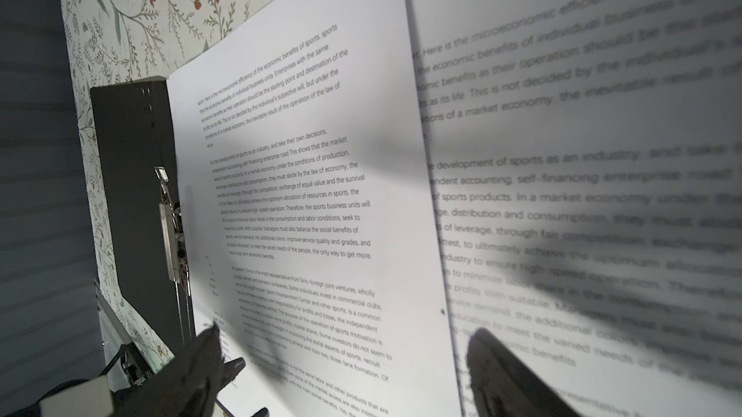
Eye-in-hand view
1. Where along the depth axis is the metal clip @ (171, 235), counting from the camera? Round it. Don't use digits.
Twenty-five centimetres
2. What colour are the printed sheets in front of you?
The sheets are white, looking greyish where they are in shadow.
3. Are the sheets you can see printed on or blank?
Printed with text
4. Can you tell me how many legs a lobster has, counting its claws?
Ten
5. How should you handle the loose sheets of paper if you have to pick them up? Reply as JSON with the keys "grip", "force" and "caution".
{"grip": "pinch near an edge", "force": "light", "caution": "lift slowly so the paper doesn't crease or tear"}
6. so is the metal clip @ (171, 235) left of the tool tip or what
Yes
